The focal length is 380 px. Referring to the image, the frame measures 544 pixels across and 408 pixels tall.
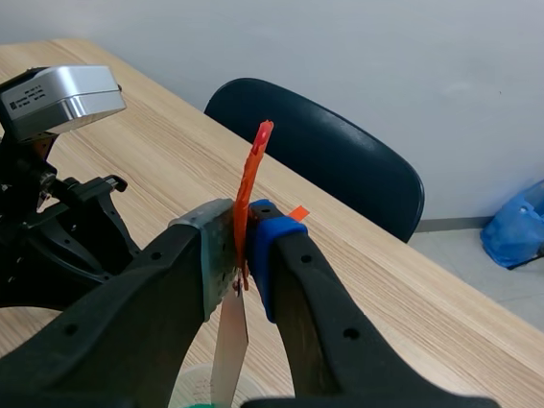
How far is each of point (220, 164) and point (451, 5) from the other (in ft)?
2.696

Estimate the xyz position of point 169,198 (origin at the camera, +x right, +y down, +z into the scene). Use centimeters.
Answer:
(-14.2, -0.8, 52.4)

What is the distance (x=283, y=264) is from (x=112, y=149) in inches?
21.72

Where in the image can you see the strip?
[229, 350]

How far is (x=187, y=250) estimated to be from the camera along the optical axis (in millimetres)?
94

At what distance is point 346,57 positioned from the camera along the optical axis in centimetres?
102.0

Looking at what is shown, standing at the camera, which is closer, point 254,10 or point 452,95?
point 254,10

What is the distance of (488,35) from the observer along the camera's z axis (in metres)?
1.076

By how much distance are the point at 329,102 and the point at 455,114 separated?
48.1 centimetres

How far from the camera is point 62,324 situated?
64 mm

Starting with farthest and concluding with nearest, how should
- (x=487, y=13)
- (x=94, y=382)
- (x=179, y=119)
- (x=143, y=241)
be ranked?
1. (x=487, y=13)
2. (x=179, y=119)
3. (x=143, y=241)
4. (x=94, y=382)

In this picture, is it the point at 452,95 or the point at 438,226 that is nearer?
the point at 452,95

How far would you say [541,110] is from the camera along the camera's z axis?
1353 millimetres

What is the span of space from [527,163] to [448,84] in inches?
27.01

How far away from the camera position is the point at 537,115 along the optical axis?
136.9 centimetres

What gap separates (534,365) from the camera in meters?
0.450

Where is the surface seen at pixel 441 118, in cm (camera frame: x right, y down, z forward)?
(57.8, -29.1, 126.5)

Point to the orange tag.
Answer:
(252, 168)

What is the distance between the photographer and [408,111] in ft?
3.965
